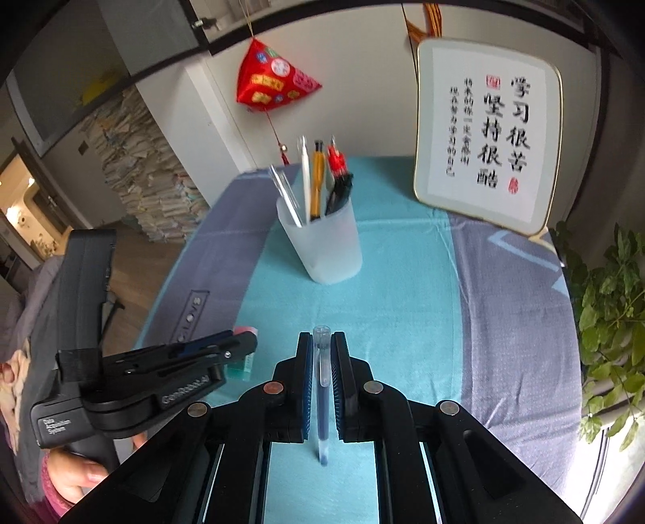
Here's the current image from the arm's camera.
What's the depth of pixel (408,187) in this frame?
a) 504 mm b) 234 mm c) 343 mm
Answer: c
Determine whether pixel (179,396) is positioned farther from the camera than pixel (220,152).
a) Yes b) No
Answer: b
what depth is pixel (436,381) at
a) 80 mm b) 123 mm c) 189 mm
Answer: c
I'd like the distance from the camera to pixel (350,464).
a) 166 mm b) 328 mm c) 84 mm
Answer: a
